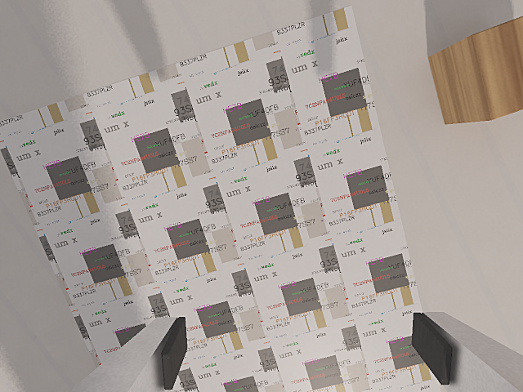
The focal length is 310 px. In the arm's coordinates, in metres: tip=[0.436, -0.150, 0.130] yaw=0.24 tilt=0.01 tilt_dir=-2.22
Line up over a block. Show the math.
Block: at (480, 74)
Going straight down, the gripper lands at: (284, 244)
Offset right in the picture: about 0.083 m
Offset up in the picture: about 0.087 m
Picture right, in the arm's axes = (cos(yaw), sin(yaw)) = (cos(0.24), sin(0.24)) = (0.971, 0.238)
Picture up, in the arm's axes = (-sin(yaw), cos(yaw)) = (-0.238, 0.971)
Move = offset right * picture right + offset up * picture up = 0.083 * (0.971, 0.238) + 0.087 * (-0.238, 0.971) = (0.060, 0.104) m
Goal = tip + move = (0.436, -0.150) + (0.060, 0.104) = (0.496, -0.046) m
Length of the move = sqrt(0.060^2 + 0.104^2) = 0.120 m
Lined up before the move (within 0.02 m)? 0.120 >= 0.02, so no
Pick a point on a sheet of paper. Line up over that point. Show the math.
Sheet of paper: at (232, 216)
Going straight down, the gripper lands at: (284, 244)
Offset right in the picture: about -0.030 m
Offset up in the picture: about 0.019 m
Picture right, in the arm's axes = (cos(yaw), sin(yaw)) = (cos(0.24), sin(0.24)) = (0.971, 0.238)
Picture up, in the arm's axes = (-sin(yaw), cos(yaw)) = (-0.238, 0.971)
Move = offset right * picture right + offset up * picture up = -0.030 * (0.971, 0.238) + 0.019 * (-0.238, 0.971) = (-0.034, 0.011) m
Goal = tip + move = (0.436, -0.150) + (-0.034, 0.011) = (0.402, -0.139) m
Length of the move = sqrt((-0.034)^2 + 0.011^2) = 0.036 m
Lined up before the move (within 0.02 m)? 0.036 >= 0.02, so no
